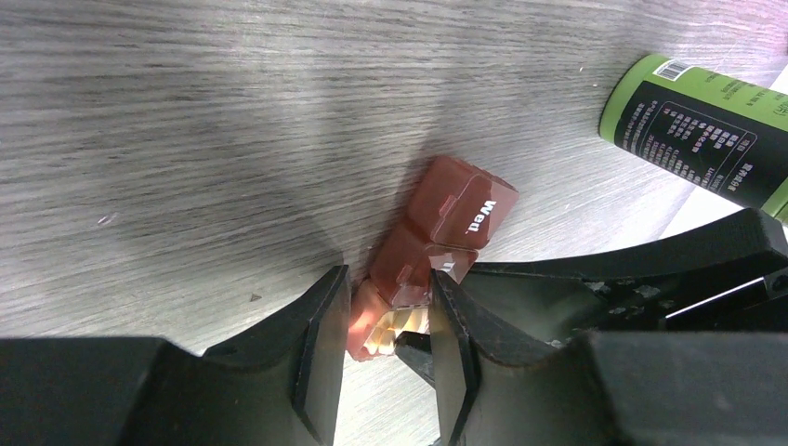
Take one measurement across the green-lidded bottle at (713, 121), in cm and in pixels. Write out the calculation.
Physical size ≈ 4.9 cm
Opposite edges: (689, 180), (731, 78)
Apparent size = √((731 − 689)² + (180 − 78)²) = 110 px
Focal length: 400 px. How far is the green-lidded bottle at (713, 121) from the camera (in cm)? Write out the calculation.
Distance from the camera = focal length × physical size / apparent size = 400 × 4.9 / 110 = 17.8 cm
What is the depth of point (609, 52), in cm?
18.5
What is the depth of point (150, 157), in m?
0.088
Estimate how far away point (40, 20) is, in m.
0.066
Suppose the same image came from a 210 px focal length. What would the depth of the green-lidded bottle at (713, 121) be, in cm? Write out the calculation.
Distance from the camera = focal length × physical size / apparent size = 210 × 4.9 / 110 = 9.4 cm
